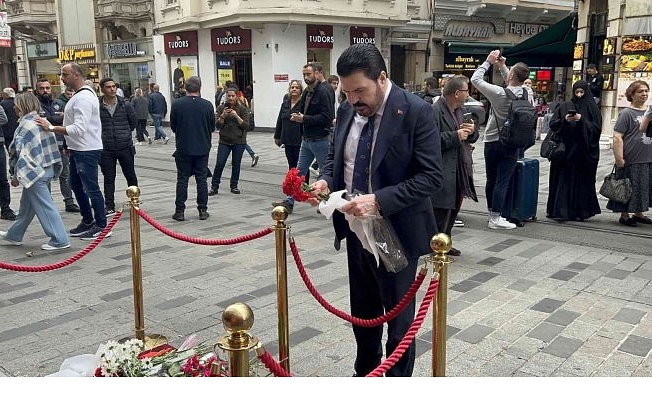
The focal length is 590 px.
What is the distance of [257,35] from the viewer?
22016mm

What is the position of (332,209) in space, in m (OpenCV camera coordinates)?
(0.03, 0.05, 2.83)

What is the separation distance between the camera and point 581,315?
4.45 meters

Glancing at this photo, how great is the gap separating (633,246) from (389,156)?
15.2 ft

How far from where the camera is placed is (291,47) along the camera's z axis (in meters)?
22.0

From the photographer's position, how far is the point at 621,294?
489 cm

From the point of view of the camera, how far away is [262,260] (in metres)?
6.01

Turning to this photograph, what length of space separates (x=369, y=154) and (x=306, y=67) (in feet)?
17.6

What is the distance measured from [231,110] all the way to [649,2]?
9652mm

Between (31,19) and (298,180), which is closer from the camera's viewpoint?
(298,180)

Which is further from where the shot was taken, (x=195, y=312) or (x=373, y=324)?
(x=195, y=312)

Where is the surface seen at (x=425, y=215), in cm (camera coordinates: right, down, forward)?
(50, 8, 300)

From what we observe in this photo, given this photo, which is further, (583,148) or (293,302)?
(583,148)

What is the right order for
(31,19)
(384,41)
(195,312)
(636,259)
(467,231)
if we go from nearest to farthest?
(195,312) → (636,259) → (467,231) → (384,41) → (31,19)

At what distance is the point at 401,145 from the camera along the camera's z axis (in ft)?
9.36

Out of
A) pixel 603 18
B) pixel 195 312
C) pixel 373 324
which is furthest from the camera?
pixel 603 18

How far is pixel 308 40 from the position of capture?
22281mm

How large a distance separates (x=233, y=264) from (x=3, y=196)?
429 centimetres

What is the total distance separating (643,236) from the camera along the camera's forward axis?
266 inches

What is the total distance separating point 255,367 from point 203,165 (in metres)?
5.16

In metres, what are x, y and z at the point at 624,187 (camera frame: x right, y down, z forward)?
(3.55, -0.15, 7.03)

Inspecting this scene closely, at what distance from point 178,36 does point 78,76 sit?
19.5 metres

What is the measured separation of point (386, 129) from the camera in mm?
2838
